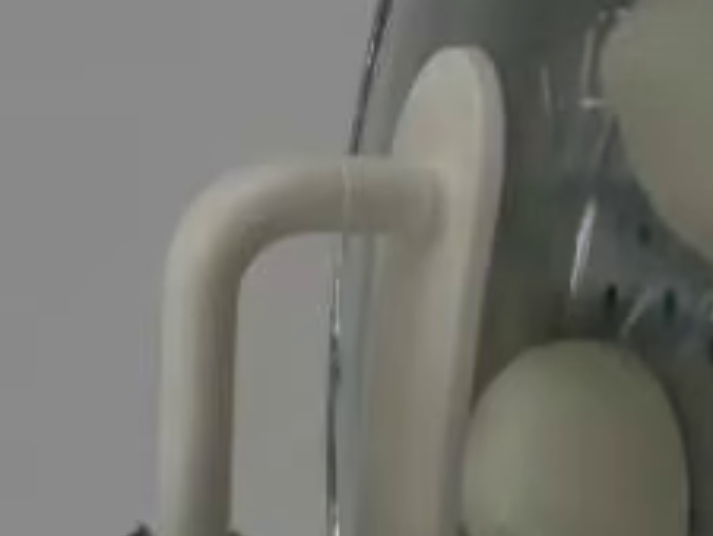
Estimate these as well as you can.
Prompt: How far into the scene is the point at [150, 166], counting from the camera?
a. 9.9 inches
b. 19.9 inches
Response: b.

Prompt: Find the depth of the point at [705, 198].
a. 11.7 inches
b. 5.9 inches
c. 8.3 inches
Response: c.

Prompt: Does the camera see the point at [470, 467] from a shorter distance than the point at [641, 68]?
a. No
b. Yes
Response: a.

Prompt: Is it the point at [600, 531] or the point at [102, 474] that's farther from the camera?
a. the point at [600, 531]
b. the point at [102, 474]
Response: b.

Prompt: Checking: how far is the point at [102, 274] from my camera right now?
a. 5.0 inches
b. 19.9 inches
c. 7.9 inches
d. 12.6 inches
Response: b.

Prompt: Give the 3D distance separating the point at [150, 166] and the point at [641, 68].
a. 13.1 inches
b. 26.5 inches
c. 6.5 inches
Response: a.

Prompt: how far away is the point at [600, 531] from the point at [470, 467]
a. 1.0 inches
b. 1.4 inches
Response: b.

